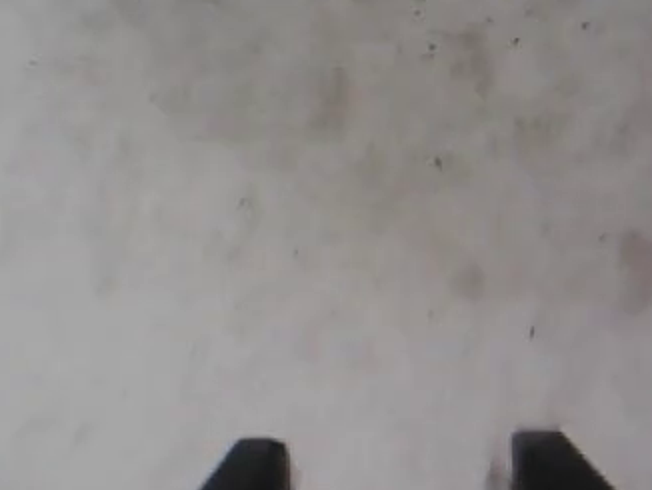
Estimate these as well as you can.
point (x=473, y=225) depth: 0.25 meters
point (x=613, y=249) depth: 0.24 meters
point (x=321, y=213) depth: 0.28 meters
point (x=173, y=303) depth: 0.30 meters
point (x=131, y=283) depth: 0.31 meters
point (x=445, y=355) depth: 0.26 meters
